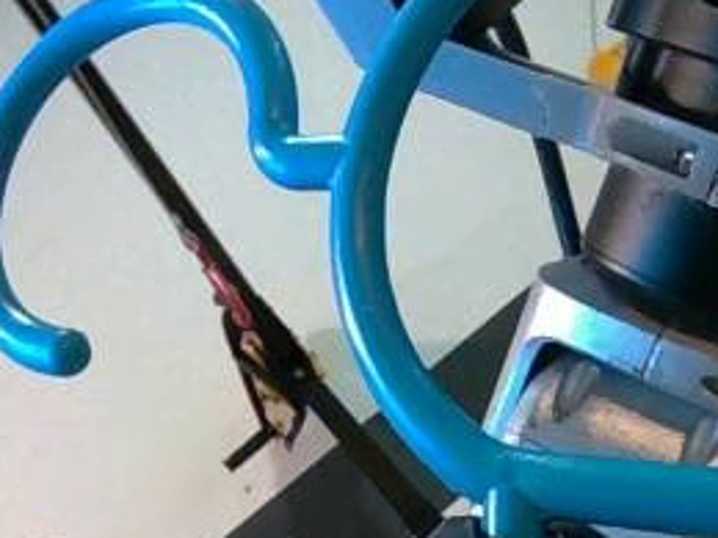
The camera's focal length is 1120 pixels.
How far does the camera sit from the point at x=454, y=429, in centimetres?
10.5 cm.
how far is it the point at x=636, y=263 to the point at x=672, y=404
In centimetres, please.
2.7 cm.
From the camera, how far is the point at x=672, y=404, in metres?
0.167 m.
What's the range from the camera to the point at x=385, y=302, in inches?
4.3 in.
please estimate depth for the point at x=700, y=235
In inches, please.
6.9 in.
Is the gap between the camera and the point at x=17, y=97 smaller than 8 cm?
No.
